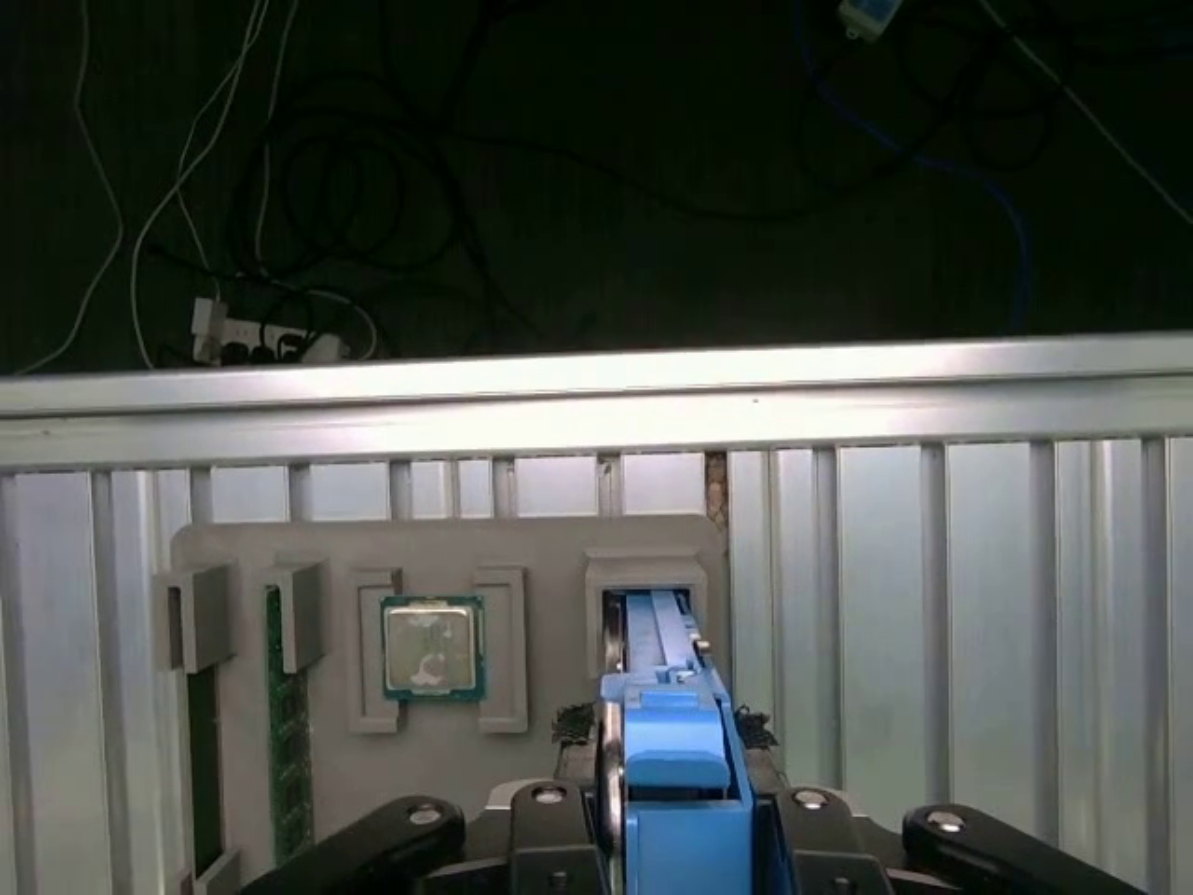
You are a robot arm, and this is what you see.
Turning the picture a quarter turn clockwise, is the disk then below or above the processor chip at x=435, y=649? below
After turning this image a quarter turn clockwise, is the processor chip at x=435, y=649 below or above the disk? above
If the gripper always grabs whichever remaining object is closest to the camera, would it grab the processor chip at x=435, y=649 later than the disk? yes
